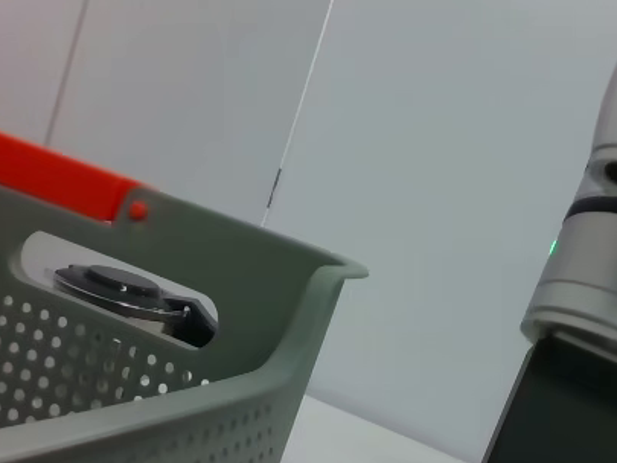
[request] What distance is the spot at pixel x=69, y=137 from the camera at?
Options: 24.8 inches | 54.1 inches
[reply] 24.8 inches
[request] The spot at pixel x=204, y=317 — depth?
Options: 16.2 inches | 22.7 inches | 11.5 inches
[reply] 22.7 inches
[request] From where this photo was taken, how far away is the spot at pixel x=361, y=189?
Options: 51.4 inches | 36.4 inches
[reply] 36.4 inches
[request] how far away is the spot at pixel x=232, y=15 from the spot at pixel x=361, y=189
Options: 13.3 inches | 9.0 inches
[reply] 9.0 inches
